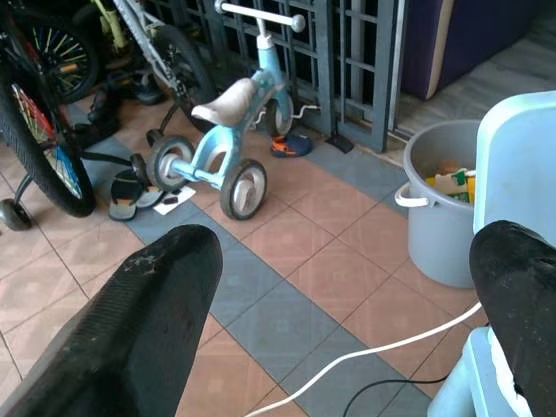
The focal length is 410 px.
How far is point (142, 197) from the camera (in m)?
1.240
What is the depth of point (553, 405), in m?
0.071
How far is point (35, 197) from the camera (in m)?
1.284
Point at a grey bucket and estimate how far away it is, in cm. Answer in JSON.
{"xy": [441, 219], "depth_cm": 83.2}
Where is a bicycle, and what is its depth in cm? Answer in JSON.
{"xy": [174, 164], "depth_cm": 120.9}
